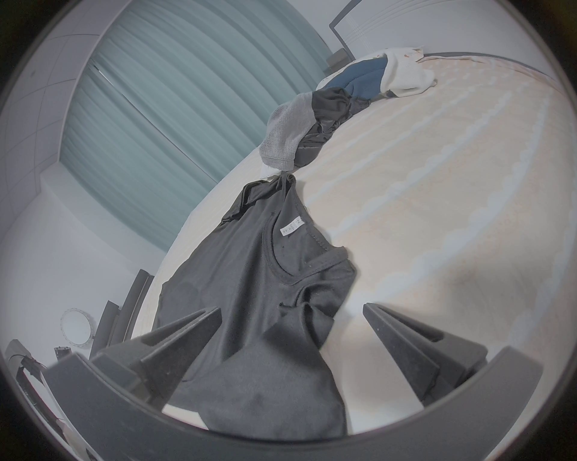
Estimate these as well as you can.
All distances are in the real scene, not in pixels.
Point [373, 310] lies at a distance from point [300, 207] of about 16.0 centimeters.
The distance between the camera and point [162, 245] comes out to 214.1 centimeters.
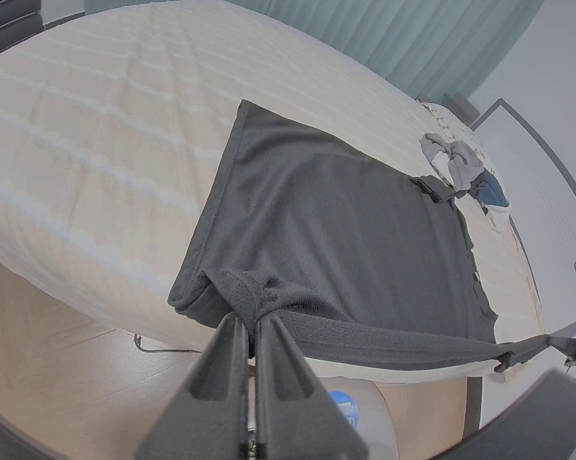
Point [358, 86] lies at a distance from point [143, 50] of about 70.9 centimeters.
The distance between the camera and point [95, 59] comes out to 20.8 centimeters.
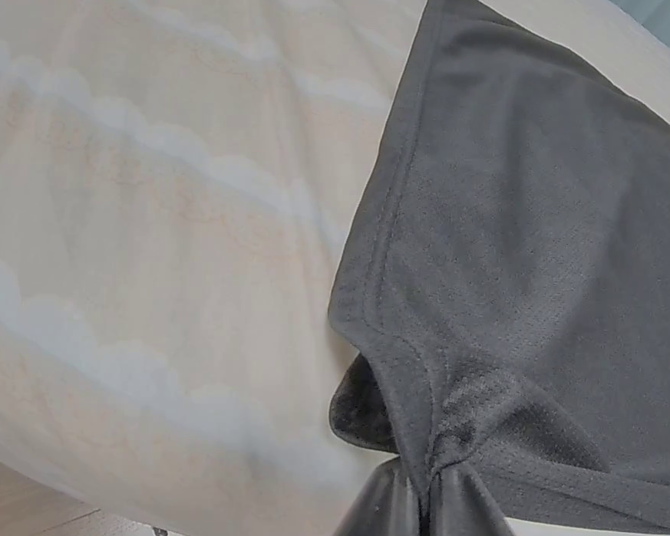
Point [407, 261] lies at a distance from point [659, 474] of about 13.9 centimeters.
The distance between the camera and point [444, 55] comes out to 23.6 centimeters.
